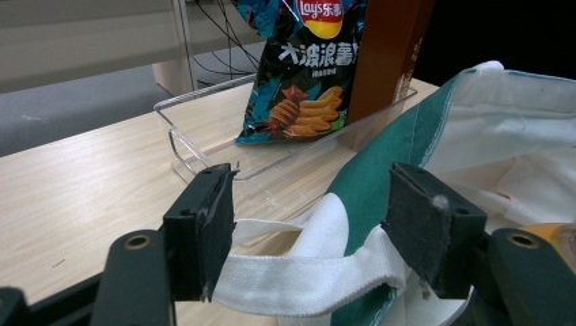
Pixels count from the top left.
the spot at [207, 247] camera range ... 7 centimetres
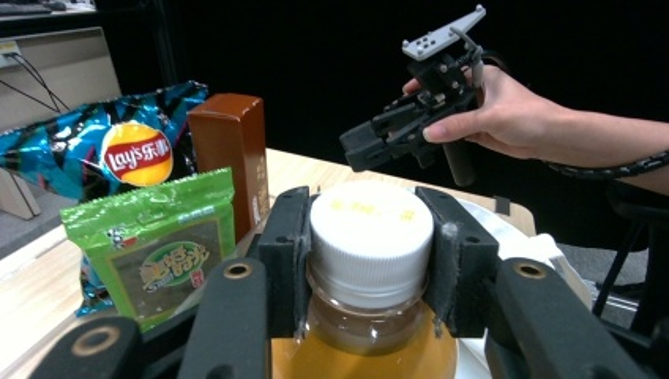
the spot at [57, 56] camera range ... 135 centimetres
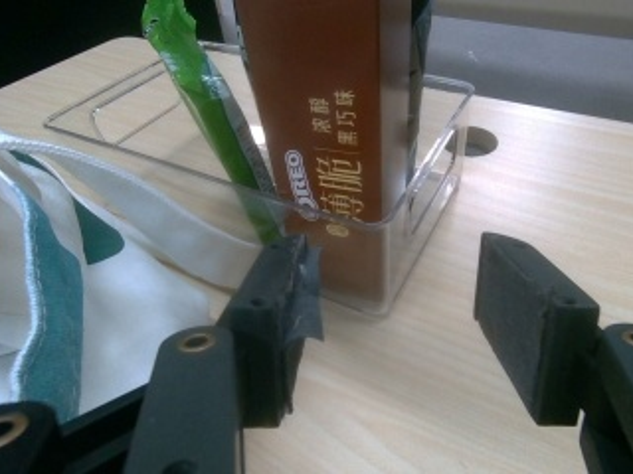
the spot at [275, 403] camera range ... 8 centimetres
